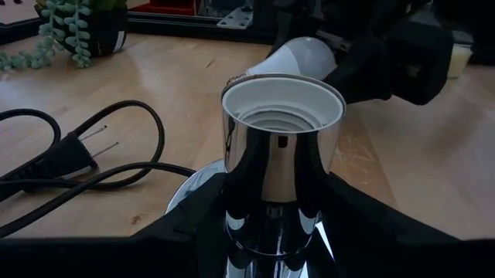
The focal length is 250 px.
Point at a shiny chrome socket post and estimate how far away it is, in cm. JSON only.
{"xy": [284, 109], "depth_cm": 8.4}
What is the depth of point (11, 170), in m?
0.147
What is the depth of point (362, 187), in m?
0.150
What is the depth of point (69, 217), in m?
0.125
